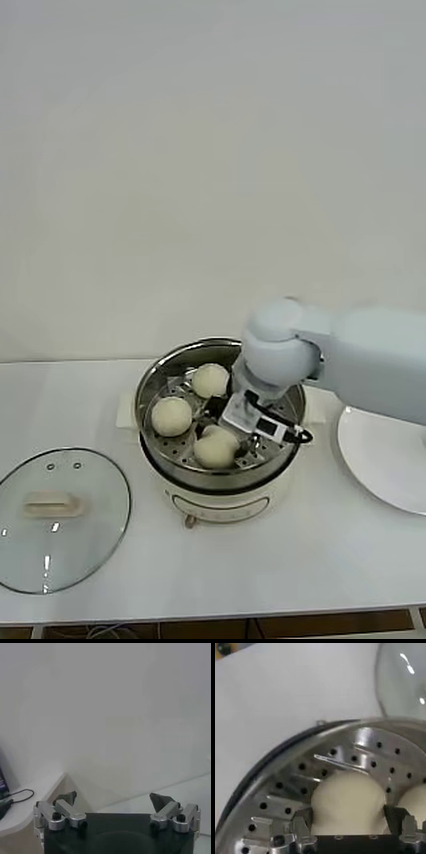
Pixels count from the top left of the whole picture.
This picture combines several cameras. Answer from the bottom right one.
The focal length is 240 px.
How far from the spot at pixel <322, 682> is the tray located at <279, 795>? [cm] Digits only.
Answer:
22
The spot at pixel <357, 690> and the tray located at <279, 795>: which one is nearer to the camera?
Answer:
tray located at <279, 795>
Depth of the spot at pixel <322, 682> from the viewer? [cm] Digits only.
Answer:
40
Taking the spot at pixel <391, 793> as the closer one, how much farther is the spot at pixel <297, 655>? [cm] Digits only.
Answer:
12
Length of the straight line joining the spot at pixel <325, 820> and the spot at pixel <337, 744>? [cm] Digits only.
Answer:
8
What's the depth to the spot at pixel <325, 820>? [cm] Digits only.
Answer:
23
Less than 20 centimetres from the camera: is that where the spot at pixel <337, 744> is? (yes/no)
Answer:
No.
